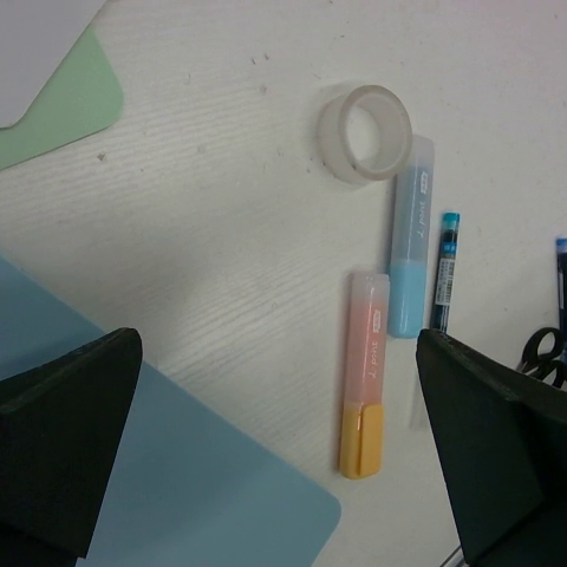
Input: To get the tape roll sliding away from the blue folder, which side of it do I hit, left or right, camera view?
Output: left
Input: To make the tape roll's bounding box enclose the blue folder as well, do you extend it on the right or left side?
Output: left
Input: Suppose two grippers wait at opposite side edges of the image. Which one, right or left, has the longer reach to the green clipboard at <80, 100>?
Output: right
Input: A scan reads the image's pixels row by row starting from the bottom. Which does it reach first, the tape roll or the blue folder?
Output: the blue folder
